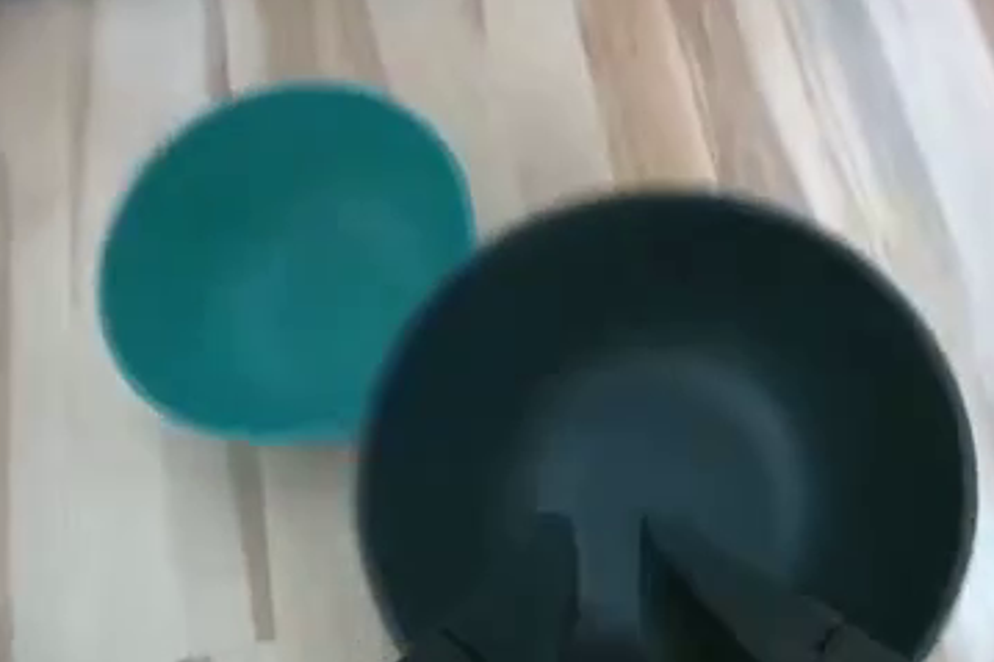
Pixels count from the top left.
| left/right shift for the teal bowl @ (x=289, y=234) | Left by 0.11 m |
| the black bowl @ (x=665, y=361) forward separation from the jaw tips along the gripper's axis | 0.16 m |
| the teal bowl @ (x=289, y=234) distance along gripper axis | 0.30 m |
| the black bowl @ (x=665, y=361) lateral position vs fingertips | Right by 0.03 m |
